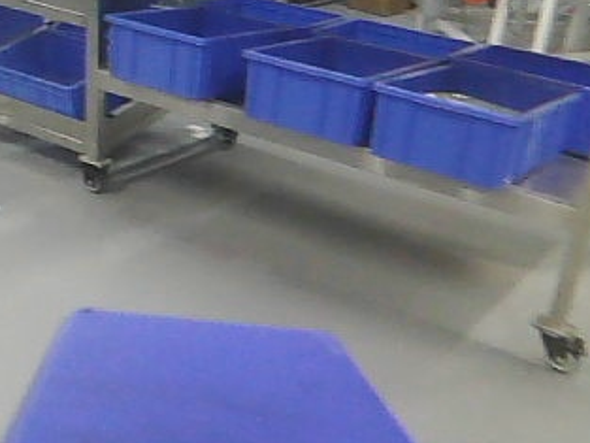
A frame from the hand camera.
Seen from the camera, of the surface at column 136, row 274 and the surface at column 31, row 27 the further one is the surface at column 31, row 27.
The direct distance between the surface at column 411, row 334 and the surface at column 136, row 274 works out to 70 centimeters.
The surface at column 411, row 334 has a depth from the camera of 221 centimeters.
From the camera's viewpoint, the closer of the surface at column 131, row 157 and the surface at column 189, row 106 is the surface at column 189, row 106.
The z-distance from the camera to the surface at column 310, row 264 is 249 centimeters.
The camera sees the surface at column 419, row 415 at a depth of 191 centimeters.
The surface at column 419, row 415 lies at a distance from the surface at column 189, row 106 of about 103 centimeters.
